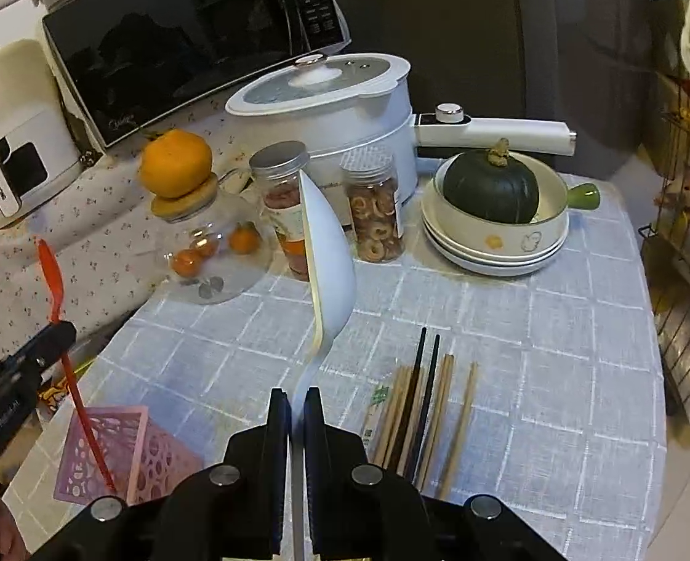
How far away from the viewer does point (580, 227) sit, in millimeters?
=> 408
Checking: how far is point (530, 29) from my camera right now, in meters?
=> 0.454
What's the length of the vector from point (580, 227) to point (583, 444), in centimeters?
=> 27.6
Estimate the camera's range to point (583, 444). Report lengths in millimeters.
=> 241
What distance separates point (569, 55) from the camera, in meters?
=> 0.475
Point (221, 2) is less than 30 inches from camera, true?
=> Yes.
